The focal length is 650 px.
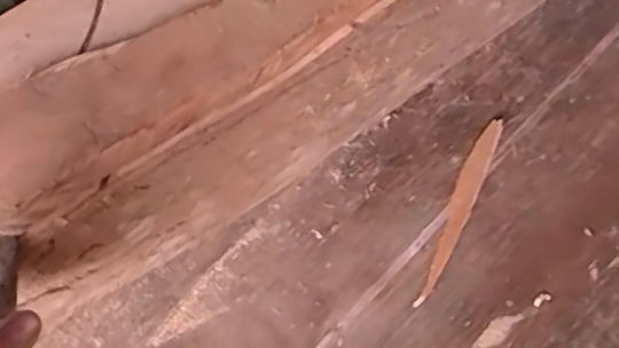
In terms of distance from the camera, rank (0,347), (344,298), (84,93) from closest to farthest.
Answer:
(0,347) → (84,93) → (344,298)

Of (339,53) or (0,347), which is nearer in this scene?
(0,347)

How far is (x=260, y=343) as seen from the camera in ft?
1.734

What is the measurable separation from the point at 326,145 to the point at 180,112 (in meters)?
0.117

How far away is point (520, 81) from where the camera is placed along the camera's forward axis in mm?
584

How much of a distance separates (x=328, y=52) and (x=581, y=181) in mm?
270

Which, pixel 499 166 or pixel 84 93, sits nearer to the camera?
pixel 84 93

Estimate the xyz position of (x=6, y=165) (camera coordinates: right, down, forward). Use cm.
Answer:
(-18.3, -0.5, 39.4)

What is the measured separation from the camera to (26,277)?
1.323 feet

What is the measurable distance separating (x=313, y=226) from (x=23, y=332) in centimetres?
26.5

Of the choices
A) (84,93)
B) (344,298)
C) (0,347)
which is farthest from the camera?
(344,298)

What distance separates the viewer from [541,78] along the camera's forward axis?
1.918ft

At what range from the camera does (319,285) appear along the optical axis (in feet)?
1.768

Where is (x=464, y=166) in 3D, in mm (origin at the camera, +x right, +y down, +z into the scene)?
(134, -6, 564)

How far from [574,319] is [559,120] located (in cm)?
17.0

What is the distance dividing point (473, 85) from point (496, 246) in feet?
0.474

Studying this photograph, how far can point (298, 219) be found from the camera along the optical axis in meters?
0.554

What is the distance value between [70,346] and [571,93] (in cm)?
47.6

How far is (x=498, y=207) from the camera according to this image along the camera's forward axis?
1.832 ft

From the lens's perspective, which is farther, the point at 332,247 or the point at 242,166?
the point at 332,247

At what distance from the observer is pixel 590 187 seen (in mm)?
560

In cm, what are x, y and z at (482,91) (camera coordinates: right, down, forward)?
(15.3, -7.4, 58.0)

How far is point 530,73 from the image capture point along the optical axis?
23.05 inches
